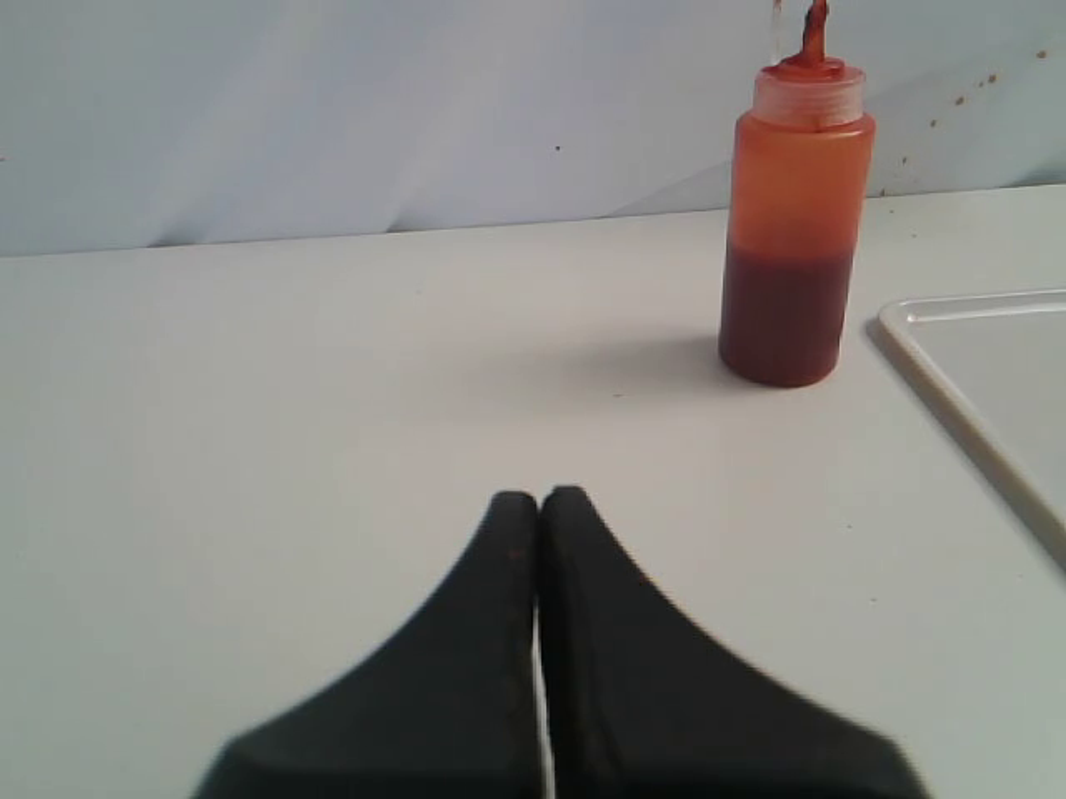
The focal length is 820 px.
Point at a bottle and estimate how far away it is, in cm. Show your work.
Position in the image: (797, 233)
Opposite edges: (732, 184), (861, 202)
Size in the image = sqrt((861 - 732)**2 + (202 - 184)**2) = 130 px
Physical size ~ 6.4 cm
Distance = focal length * physical size / size in the image = 820 * 6.4 / 130 = 40.4 cm
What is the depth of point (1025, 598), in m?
0.327
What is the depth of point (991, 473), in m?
0.392
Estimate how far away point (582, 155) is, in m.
0.658
